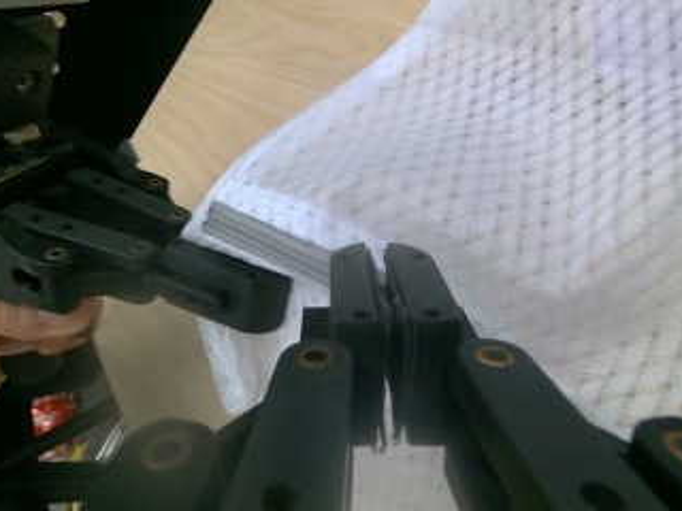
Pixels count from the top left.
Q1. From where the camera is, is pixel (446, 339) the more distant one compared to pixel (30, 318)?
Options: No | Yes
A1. No

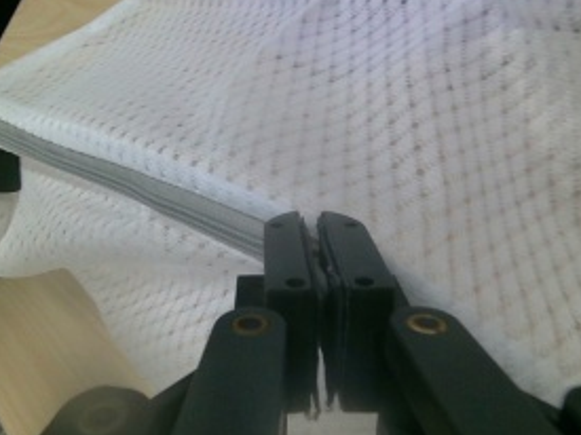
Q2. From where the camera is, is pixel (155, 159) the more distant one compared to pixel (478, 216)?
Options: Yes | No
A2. Yes

